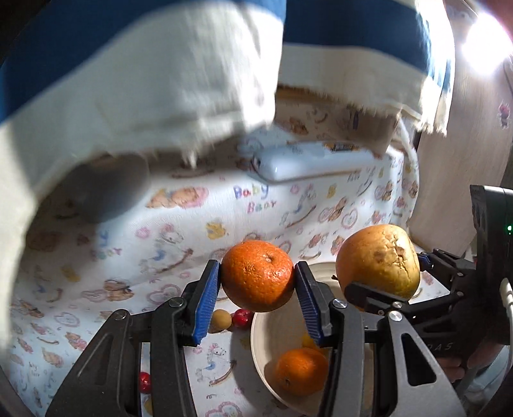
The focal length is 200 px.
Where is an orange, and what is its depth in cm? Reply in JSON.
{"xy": [257, 271], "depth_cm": 10.7}
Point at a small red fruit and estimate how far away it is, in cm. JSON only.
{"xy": [243, 317], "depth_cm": 19.1}
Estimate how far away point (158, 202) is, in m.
0.13
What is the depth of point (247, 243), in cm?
12.5
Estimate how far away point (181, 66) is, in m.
0.04
